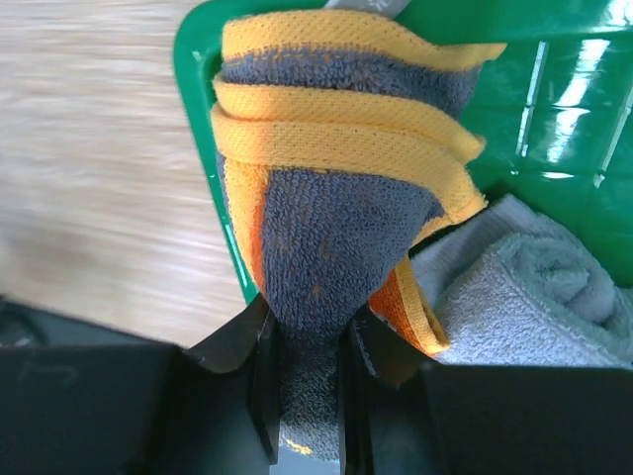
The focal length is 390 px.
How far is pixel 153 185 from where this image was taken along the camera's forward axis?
8.99 inches

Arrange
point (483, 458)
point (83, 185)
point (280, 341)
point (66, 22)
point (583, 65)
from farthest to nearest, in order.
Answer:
point (83, 185) → point (66, 22) → point (583, 65) → point (280, 341) → point (483, 458)

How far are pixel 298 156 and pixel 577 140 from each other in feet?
0.38

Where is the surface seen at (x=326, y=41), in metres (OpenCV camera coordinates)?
(0.002, -0.043, 0.084)

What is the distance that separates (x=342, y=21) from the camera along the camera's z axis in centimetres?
8.4

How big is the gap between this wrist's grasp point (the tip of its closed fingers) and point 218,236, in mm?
110

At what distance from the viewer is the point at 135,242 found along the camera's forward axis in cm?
27.0

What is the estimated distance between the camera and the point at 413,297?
133 millimetres

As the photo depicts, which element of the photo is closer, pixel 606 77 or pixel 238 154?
pixel 238 154

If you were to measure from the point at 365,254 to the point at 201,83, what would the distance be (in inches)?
4.94

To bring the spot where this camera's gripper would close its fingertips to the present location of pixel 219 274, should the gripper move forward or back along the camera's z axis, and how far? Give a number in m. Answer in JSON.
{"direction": "forward", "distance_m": 0.114}

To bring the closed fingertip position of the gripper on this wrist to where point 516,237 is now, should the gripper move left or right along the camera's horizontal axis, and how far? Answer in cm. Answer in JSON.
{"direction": "right", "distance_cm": 7.9}

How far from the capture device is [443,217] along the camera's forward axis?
10.9cm

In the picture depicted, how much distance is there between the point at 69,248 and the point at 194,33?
8.75 inches

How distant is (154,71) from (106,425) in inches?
7.37

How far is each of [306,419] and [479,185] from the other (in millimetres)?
114

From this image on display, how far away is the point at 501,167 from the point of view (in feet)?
0.51

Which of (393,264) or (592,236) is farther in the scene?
(592,236)

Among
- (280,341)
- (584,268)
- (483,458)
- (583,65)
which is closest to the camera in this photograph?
(483,458)

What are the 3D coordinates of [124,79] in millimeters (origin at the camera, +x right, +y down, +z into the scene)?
(-95, -77, 189)

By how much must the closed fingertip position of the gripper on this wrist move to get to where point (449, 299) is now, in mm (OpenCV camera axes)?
(53, 6, -2)

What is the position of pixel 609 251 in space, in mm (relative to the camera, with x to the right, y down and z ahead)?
(124, 6, 163)

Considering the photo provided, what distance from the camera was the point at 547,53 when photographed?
0.417 feet

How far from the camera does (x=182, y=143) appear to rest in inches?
7.99

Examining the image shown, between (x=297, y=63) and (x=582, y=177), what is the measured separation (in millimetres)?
126

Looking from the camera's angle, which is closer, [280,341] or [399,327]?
[280,341]

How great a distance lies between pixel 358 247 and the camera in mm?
90
